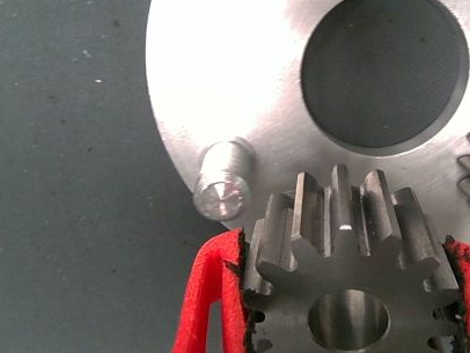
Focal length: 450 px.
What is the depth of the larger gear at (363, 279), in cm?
8.4
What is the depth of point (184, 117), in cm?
13.7
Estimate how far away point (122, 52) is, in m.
0.134
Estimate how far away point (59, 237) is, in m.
0.153
